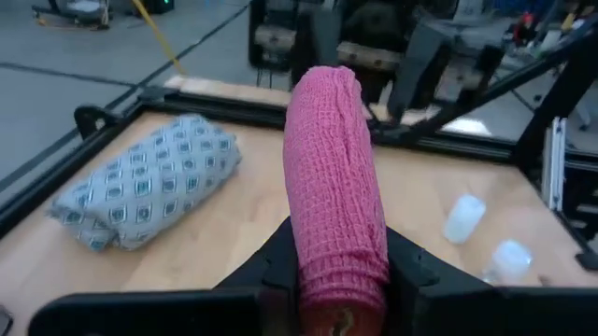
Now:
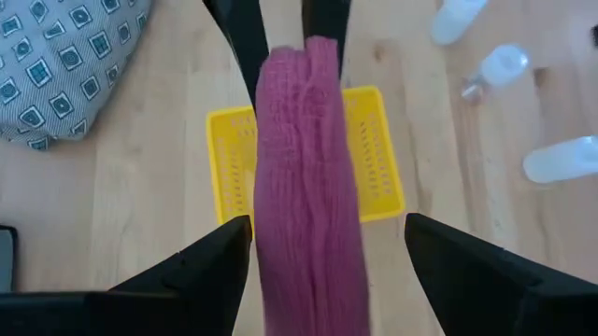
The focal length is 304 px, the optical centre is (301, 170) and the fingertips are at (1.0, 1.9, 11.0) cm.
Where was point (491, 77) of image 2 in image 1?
[503, 263]
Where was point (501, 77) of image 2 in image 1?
[512, 263]
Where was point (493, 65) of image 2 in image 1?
[504, 255]
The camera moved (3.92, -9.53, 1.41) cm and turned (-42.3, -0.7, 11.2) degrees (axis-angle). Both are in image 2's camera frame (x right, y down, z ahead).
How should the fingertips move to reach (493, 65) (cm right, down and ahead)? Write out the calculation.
Same point in image 1: (504, 255)
Lens distortion: small
Without the rotation = (504, 255) rotated by (42.3, 0.7, -11.2) degrees = (527, -33)
Shift in y = -33 - 65 = -98 px
Pixels from centre = -33 - 170 = -203 px
Depth = (focal length * move down - pixels from centre * move ahead) / shift = (304 * (-9.53) - (-203) * 1.41) / (-98) = (-2897.12 - (-286.23)) / (-98) = -2610.89 / (-98) = 26.6 cm
Right of the camera ~ 17.1 cm
Down from the camera ~ -9.3 cm
Offset = (right, down, depth) - fingertips = (17.1, -9.3, 26.6) - (1.0, 1.9, 11.0) = (16.1, -11.2, 15.6) cm
Would closing now pinch that exact spot? no
